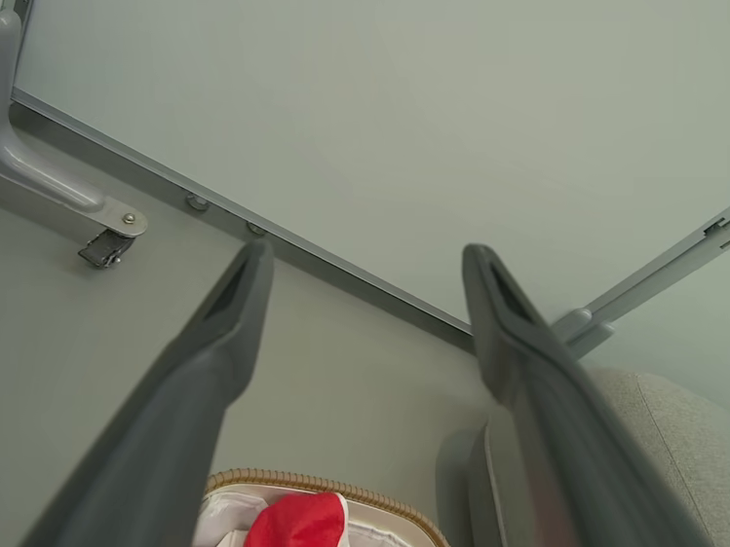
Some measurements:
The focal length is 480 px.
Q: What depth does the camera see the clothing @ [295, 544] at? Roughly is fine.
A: 40cm
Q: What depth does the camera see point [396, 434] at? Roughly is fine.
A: 74cm
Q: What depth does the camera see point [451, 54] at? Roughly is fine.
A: 55cm
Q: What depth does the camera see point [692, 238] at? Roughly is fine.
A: 77cm
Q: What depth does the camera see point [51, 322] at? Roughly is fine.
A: 53cm
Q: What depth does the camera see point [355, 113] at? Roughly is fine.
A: 61cm
